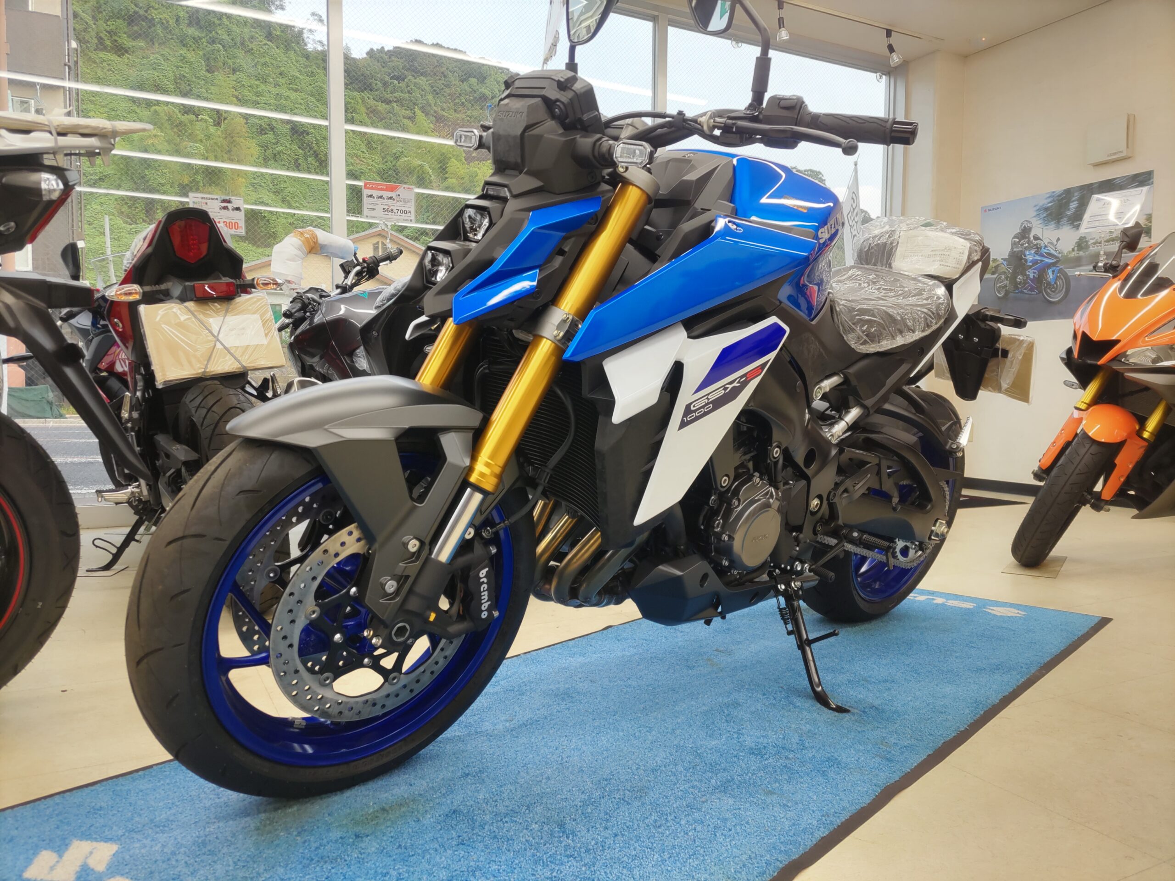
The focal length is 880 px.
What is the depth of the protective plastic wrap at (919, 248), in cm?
206.2
